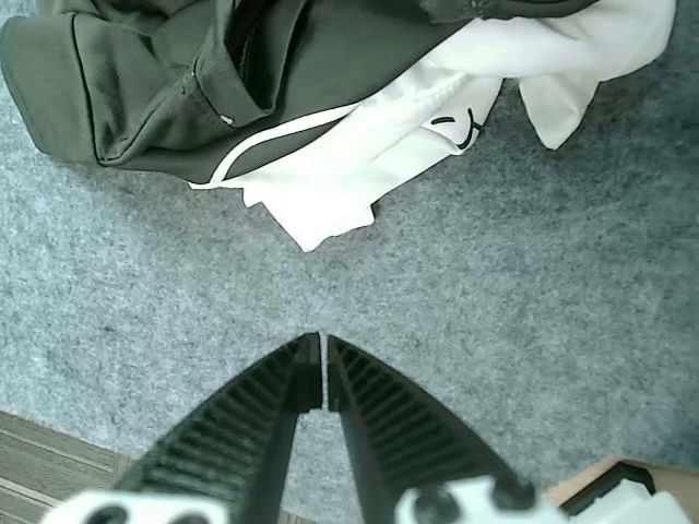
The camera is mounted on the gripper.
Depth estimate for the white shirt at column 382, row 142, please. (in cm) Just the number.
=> 20.1
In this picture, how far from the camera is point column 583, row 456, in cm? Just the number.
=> 23.7
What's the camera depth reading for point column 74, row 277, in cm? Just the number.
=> 28.3
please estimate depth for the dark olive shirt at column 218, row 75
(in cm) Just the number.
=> 18.1
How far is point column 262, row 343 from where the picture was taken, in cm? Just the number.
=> 26.6
